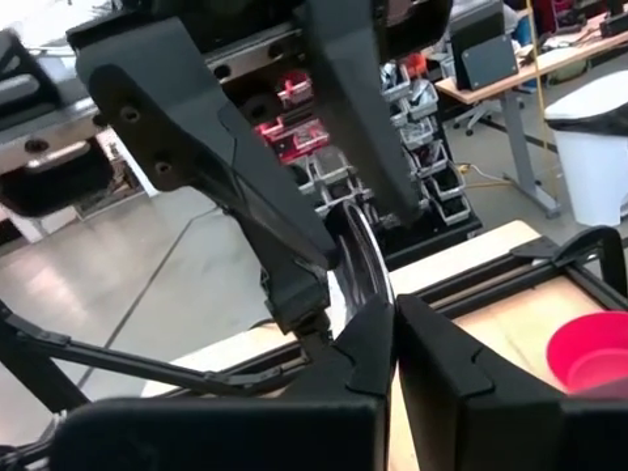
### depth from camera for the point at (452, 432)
6.1 centimeters

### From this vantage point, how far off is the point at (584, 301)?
50.5 centimeters

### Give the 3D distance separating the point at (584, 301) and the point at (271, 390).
44.6 centimeters

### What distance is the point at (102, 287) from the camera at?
409.5 centimeters

